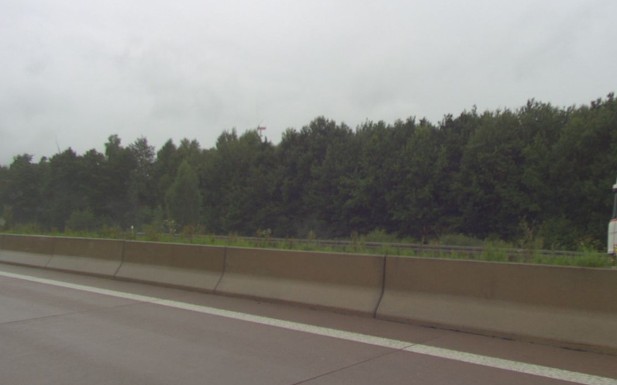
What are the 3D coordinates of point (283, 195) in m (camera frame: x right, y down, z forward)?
(-3.16, 0.41, 77.48)

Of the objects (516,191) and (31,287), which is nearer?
(31,287)

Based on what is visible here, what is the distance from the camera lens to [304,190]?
2947 inches

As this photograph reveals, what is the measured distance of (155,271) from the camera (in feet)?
38.1

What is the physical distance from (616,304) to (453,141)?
61.9 metres

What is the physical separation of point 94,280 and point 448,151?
56.6 m

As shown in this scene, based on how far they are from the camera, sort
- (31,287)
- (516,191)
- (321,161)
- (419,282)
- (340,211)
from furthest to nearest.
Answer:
(321,161), (340,211), (516,191), (31,287), (419,282)

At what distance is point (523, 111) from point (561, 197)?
50.8 feet

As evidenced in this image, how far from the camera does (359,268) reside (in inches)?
318

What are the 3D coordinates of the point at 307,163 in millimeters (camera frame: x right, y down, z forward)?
(53, -3632, 75507)

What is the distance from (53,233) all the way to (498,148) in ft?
163

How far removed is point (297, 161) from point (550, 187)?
35556 millimetres

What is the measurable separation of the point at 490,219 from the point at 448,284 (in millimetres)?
53085

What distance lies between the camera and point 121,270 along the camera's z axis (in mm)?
12491

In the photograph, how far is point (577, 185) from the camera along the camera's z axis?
51218 millimetres

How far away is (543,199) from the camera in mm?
54006

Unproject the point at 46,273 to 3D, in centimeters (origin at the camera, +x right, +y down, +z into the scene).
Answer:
(-646, 194, 1490)

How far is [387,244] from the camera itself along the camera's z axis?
26.1 feet

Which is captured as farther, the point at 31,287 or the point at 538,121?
the point at 538,121

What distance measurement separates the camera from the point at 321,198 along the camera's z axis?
73.6 metres

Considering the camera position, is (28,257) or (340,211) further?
(340,211)

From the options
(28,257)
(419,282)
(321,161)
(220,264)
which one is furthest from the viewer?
(321,161)

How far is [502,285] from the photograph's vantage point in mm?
6579
